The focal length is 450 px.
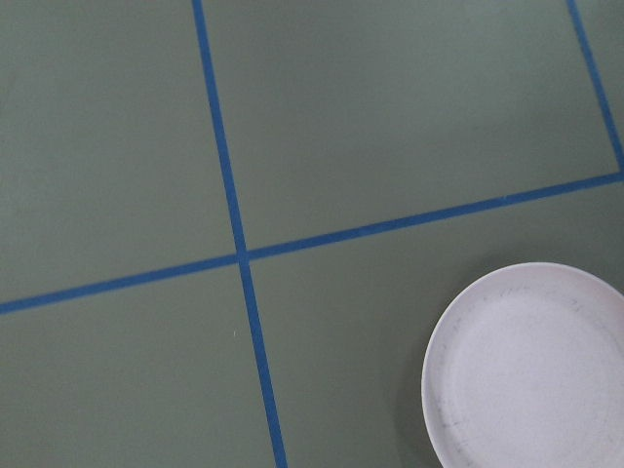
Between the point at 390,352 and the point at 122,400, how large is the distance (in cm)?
24.1

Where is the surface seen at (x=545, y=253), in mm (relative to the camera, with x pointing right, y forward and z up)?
(222, 432, -16)

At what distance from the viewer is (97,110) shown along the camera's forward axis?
43.1 cm

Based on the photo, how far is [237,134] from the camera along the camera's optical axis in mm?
434

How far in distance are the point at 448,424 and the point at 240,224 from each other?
254mm

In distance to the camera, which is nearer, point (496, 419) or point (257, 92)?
point (496, 419)

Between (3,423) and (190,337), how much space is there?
0.175 metres

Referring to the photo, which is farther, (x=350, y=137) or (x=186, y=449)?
(x=350, y=137)

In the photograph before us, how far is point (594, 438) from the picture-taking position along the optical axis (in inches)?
15.30

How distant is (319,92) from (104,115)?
8.11 inches

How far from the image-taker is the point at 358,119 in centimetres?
44.2

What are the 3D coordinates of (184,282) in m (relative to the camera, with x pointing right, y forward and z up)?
(-0.116, 0.413, -0.042)

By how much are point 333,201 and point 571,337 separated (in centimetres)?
24.8

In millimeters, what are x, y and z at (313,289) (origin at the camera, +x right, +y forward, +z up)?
(1, 418, -48)

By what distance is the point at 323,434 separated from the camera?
40.1cm

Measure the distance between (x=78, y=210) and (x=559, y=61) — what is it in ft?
1.614

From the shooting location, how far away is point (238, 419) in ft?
1.310

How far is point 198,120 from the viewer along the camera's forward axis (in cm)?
43.4

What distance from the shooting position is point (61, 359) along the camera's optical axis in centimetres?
40.0

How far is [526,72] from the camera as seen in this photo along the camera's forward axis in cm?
45.6

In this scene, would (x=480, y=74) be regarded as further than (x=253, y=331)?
Yes
